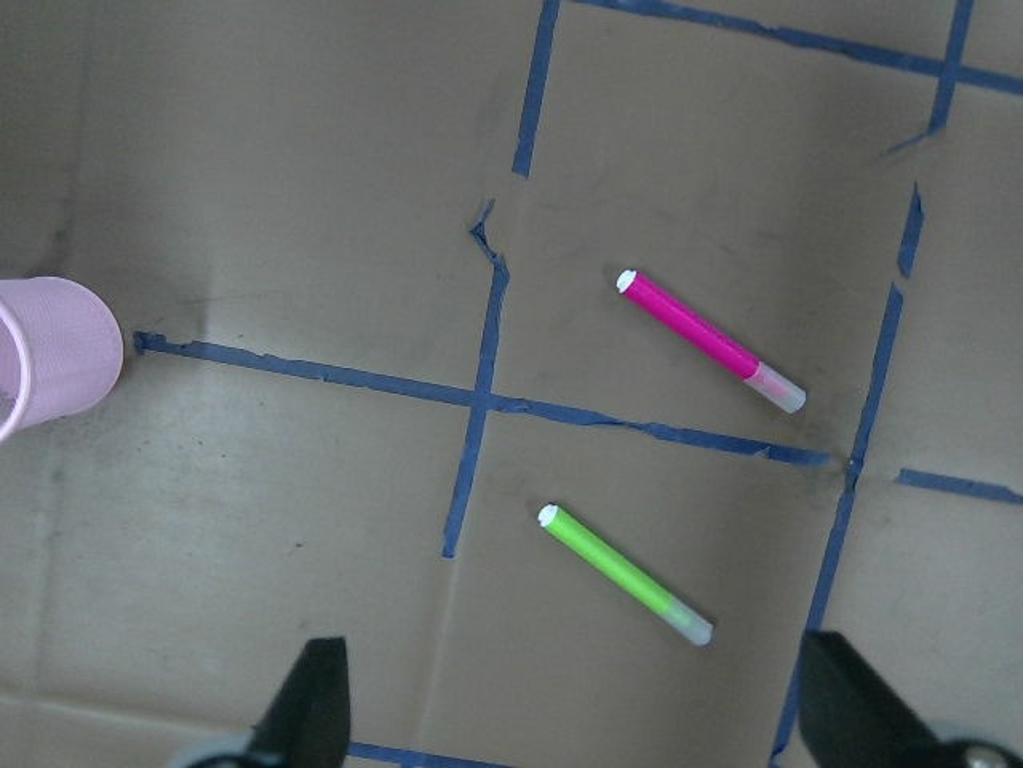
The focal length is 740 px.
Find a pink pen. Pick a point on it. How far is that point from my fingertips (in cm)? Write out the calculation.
Where the fingertips would meet: at (570, 657), depth ~ 16.0 cm
Pink pen: at (636, 287), depth ~ 43.2 cm
Forward = object depth - fingertip depth = 43.2 - 16.0 = 27.2 cm
Right of the fingertips ~ 5.7 cm
Down from the fingertips ~ -11.4 cm
Distance = sqrt(forward**2 + right**2 + down**2) = sqrt(27.2**2 + 5.7**2 + (-11.4)**2) = 30.0 cm
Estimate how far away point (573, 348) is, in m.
0.45
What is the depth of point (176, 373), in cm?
44.1
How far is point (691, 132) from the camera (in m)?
0.43
